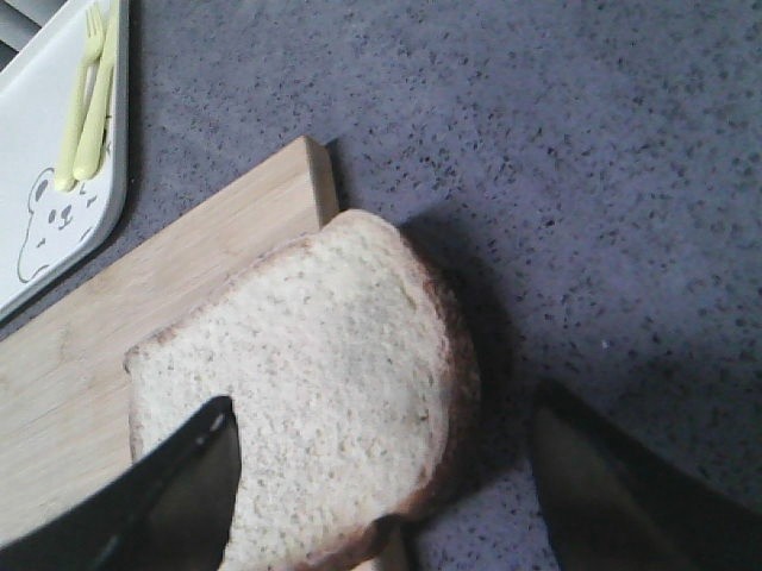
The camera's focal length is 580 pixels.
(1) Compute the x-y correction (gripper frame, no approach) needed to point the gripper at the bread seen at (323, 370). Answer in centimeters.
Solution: left by 2.0 cm, down by 2.2 cm
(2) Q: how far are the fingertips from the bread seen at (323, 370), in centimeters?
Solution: 6.8 cm
